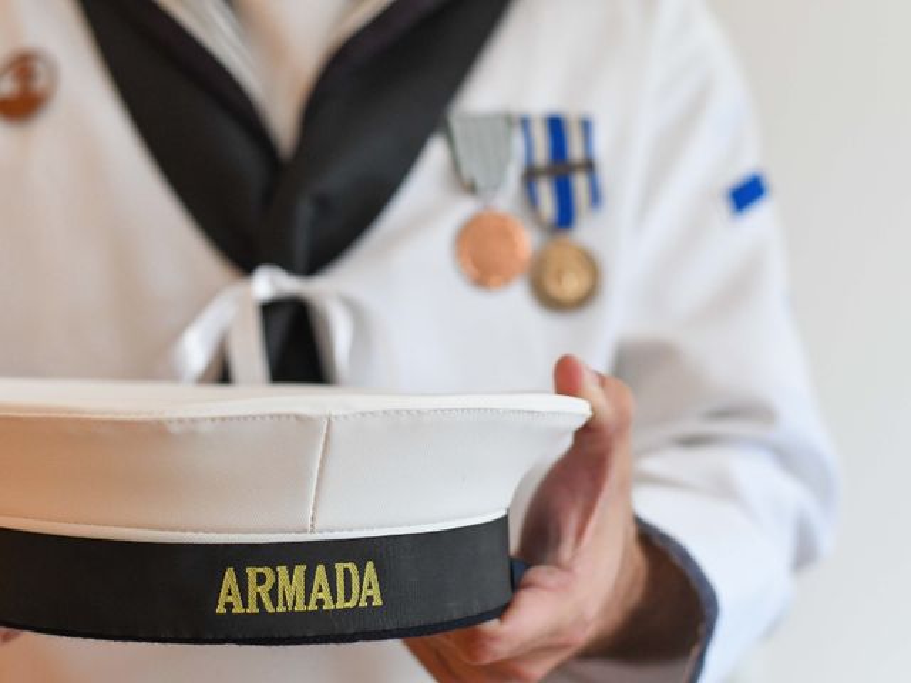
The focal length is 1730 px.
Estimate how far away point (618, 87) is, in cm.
82.2
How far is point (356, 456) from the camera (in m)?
0.53
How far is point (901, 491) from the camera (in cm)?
99.4
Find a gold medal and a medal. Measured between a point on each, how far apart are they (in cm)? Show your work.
Gold medal: at (493, 249), depth ≈ 79.2 cm
Medal: at (561, 205), depth ≈ 80.2 cm
Offset in the image plane ≈ 3.8 cm
Depth offset = 80.2 - 79.2 = 1.0 cm
Distance = √(offset in the image plane² + depth offset²) = √(3.8² + 1.0²) = 3.9 cm
